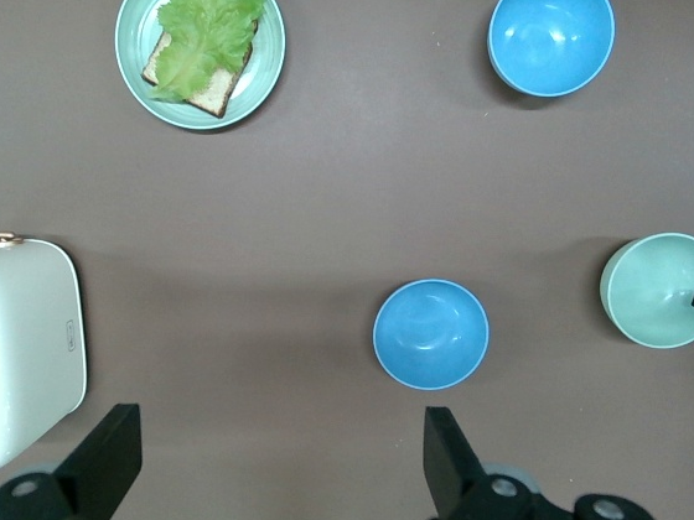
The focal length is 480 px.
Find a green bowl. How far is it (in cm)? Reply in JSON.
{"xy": [658, 291], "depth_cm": 59.1}
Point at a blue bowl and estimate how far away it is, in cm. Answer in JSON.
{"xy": [429, 333], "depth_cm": 60.2}
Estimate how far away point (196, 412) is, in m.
0.64
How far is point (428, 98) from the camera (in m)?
0.58
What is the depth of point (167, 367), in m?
0.63
